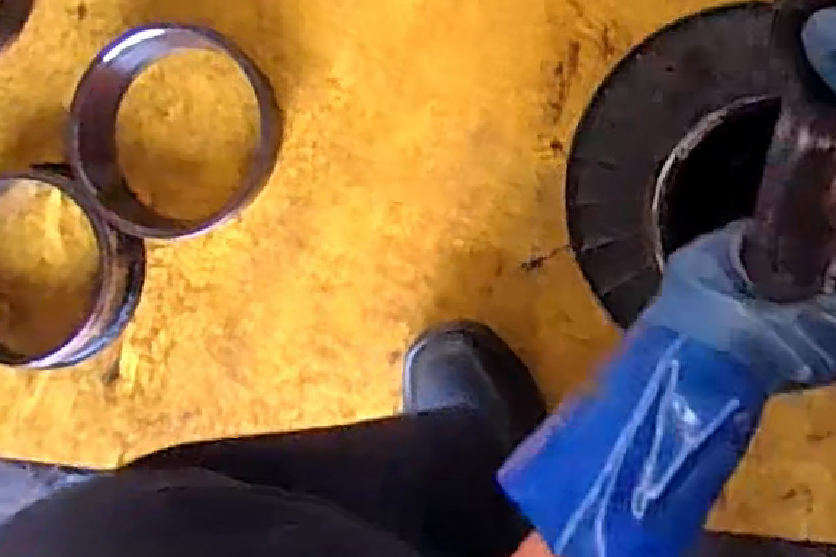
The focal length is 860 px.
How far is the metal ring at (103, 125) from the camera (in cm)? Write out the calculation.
Edge pixels: (171, 23), (171, 241)
Physical size ≈ 18.0 cm
Apparent size = 241 − 23 = 218 px
Distance from the camera = focal length × physical size ÷ apparent size = 860 × 18.0 ÷ 218 = 71.0 cm
